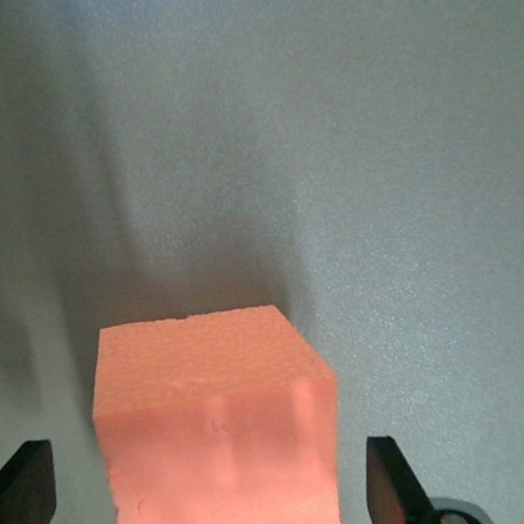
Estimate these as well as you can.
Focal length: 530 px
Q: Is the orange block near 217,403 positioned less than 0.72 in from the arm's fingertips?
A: No.
